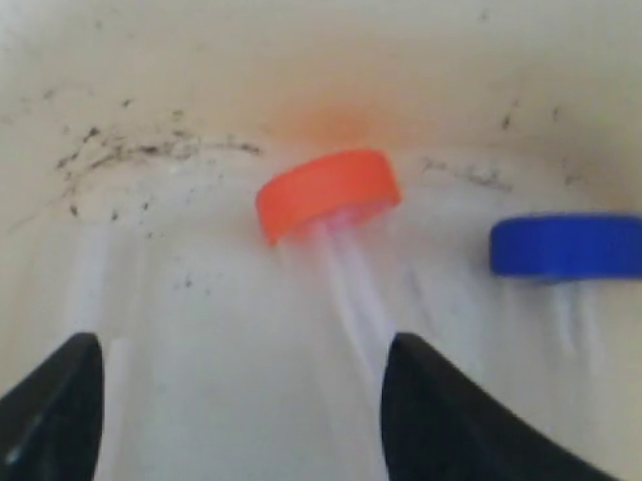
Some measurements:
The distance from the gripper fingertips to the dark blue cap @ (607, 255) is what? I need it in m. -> About 0.084m straight-line.
